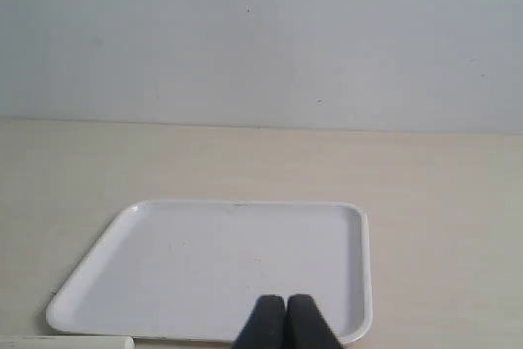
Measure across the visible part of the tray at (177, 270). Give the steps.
Real size ≈ 26.3 cm
Opposite edges: (75, 269), (369, 273)
Size in the image = √((369 - 75)² + (273 - 269)²) = 294 px
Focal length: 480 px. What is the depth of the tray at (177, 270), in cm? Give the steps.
Depth = focal length × real size / size in the image = 480 × 26.3 / 294 = 42.9 cm
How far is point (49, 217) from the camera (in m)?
0.54
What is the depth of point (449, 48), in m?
0.60
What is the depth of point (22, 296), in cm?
42.7
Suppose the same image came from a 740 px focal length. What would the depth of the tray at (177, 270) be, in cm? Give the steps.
Depth = focal length × real size / size in the image = 740 × 26.3 / 294 = 66.2 cm
